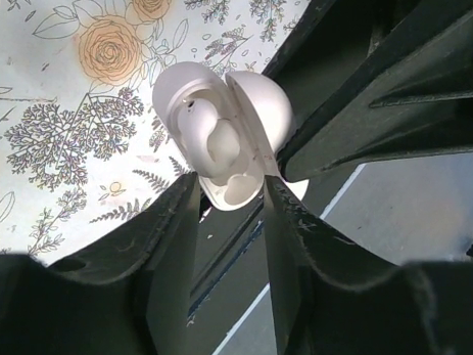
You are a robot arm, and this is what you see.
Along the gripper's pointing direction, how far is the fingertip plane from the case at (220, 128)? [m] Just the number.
0.007
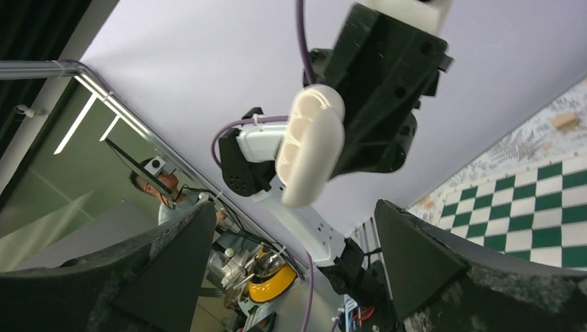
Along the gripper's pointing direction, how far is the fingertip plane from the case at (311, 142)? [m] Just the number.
0.021
